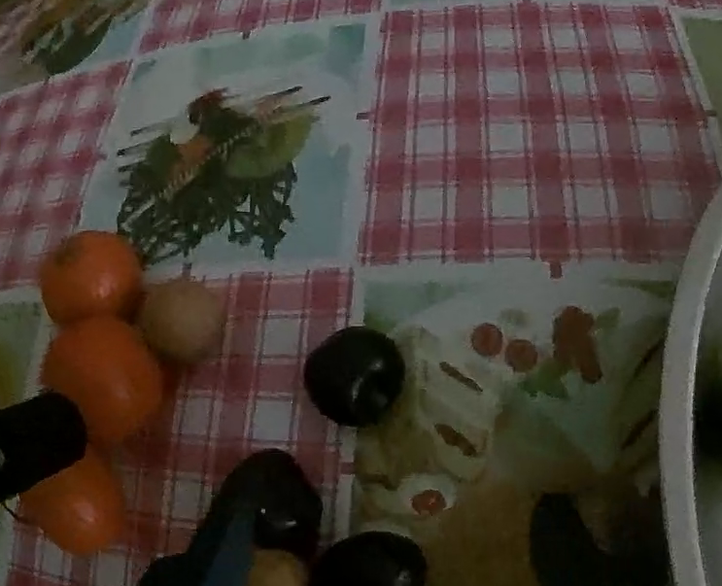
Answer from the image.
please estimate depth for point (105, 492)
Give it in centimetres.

16cm

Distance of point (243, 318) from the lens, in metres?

0.19m

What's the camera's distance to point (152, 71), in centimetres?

26cm

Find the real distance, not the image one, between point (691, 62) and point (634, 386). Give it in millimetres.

136mm

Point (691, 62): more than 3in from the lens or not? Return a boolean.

true

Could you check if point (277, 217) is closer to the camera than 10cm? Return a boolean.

false

